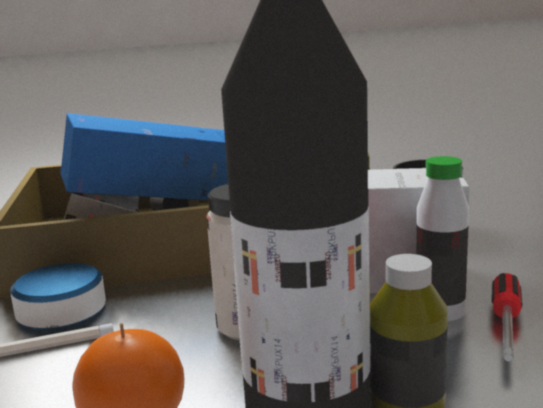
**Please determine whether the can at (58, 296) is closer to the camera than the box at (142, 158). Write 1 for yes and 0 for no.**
1

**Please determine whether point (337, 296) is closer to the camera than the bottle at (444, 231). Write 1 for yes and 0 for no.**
1

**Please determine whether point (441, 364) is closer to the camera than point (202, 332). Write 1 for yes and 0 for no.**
1

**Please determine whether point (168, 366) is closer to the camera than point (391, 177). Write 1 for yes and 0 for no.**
1

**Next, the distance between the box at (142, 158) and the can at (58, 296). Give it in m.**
0.18 m.

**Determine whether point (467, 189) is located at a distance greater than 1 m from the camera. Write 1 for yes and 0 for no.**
0

